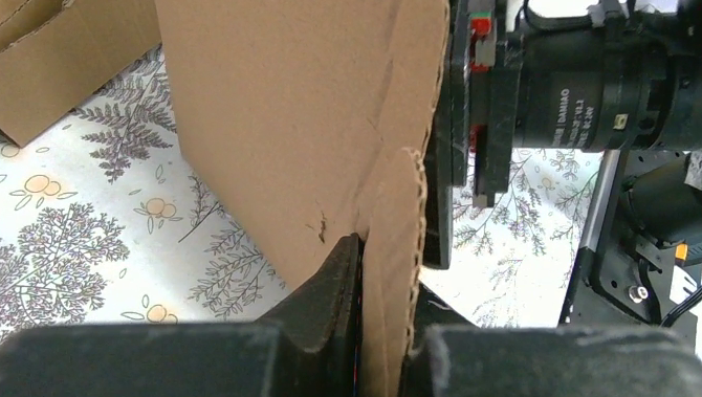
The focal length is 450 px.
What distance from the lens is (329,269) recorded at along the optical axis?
109 millimetres

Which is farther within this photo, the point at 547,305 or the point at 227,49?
the point at 547,305

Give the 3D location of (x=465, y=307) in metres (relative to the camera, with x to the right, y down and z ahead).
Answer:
(0.078, 0.074, 0.303)

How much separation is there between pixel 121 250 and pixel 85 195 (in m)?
0.038

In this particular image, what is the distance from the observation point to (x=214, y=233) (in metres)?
0.270

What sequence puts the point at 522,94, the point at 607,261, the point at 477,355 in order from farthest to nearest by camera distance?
1. the point at 607,261
2. the point at 522,94
3. the point at 477,355

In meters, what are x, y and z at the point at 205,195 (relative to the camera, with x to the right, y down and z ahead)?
(-0.087, -0.002, 0.276)

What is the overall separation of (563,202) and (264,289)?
0.832 ft

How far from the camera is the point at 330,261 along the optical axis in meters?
0.115

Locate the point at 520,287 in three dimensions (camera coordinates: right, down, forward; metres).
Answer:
(0.124, 0.065, 0.323)

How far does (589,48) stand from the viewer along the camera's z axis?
0.168m

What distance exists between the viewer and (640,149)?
183 millimetres

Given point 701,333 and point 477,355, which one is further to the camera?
point 701,333

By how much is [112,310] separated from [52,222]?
57 millimetres

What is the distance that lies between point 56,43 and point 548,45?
9.05 inches

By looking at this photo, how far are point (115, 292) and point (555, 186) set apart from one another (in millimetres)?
328

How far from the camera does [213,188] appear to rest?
0.847 ft

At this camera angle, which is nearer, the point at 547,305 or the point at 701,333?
the point at 547,305

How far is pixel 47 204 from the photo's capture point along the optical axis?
24.8cm

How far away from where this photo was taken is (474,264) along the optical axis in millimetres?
317

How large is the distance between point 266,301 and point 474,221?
0.161 m

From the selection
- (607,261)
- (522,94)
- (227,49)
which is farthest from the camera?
(607,261)

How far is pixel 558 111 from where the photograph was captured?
17.5 cm
